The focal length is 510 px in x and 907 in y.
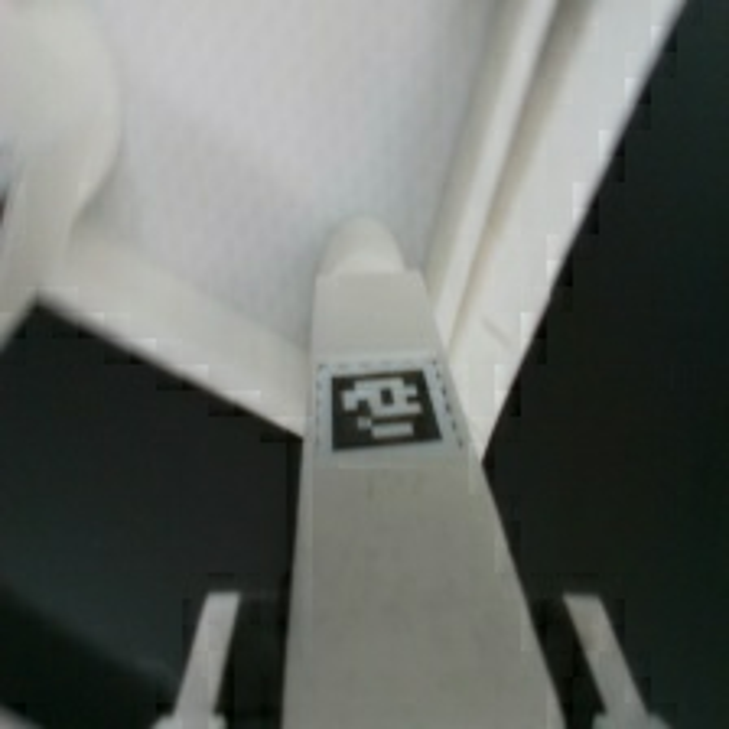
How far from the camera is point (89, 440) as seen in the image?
0.195 m

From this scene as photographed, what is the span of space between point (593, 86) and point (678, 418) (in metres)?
0.106

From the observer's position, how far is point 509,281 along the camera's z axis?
161 mm

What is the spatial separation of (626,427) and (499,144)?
0.332 ft

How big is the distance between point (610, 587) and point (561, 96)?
0.138m

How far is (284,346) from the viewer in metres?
0.187

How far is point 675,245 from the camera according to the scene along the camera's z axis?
19.4 cm

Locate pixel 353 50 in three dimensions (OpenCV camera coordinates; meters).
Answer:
(-0.005, -0.057, 0.168)

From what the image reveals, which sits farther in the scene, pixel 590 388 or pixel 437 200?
pixel 590 388

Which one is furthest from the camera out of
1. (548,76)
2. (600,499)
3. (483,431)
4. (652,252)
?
(600,499)

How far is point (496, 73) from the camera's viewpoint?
0.160m

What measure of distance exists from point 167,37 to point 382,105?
70 millimetres

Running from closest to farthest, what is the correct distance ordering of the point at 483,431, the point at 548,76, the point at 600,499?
the point at 548,76
the point at 483,431
the point at 600,499

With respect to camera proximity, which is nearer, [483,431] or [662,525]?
[483,431]

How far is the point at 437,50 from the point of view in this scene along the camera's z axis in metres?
0.170

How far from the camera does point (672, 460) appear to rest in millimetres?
217

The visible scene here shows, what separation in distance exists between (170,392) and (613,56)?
6.35 inches

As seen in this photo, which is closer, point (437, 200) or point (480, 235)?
point (480, 235)

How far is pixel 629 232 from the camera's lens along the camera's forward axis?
0.192 m

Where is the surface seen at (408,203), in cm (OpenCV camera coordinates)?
(1.4, -3.1, 18.1)

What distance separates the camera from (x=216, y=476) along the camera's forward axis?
0.665 feet

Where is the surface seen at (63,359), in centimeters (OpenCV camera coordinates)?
(-11.1, 0.0, 18.7)

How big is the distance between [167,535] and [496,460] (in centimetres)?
13.4
